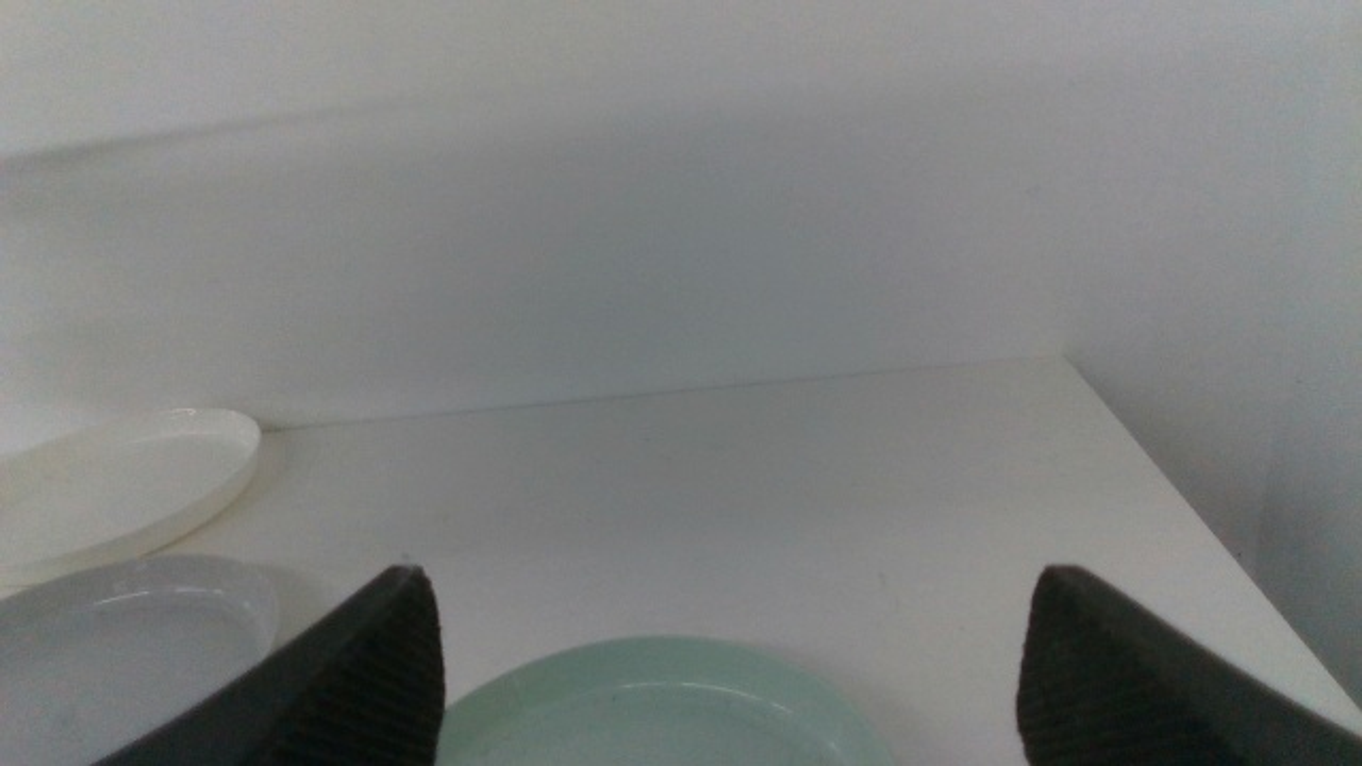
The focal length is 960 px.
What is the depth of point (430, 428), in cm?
66.1
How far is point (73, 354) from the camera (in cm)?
66.3
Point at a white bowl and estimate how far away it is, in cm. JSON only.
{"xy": [118, 479], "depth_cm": 63.9}
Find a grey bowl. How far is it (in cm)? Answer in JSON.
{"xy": [128, 637], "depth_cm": 46.7}
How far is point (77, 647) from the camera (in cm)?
46.4
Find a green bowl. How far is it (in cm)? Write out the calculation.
Pixel: (662, 713)
Edges: (460, 701), (848, 701)
Span in pixels = 848 − 460 = 388 px
Real span ≈ 14.9 cm
Depth = focal length × real span / span in pixels = 960 × 14.9 / 388 = 36.9 cm
